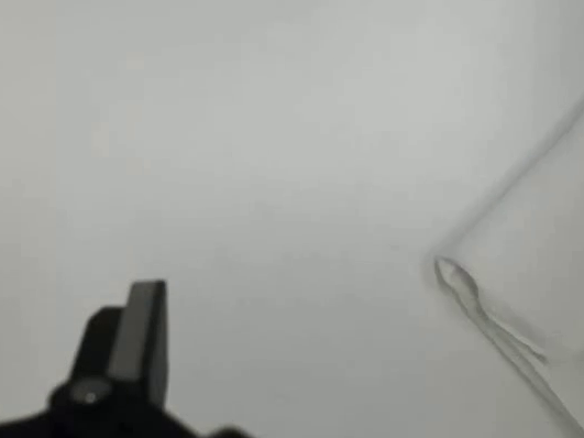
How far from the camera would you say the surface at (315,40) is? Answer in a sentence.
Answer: From the viewpoint of this photo, the surface at (315,40) is 51.1 centimeters away.
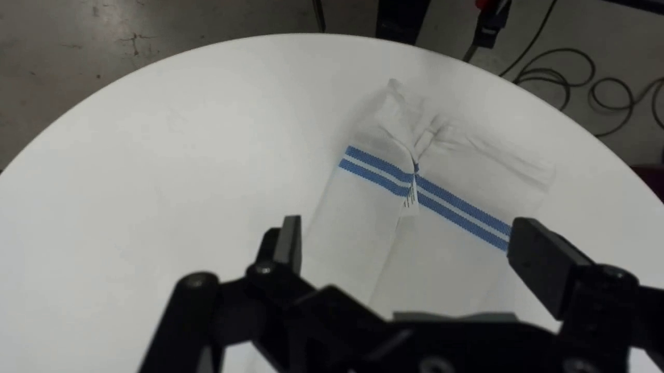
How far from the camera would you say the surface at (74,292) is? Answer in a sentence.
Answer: From the viewpoint of this photo, the surface at (74,292) is 43.2 centimeters away.
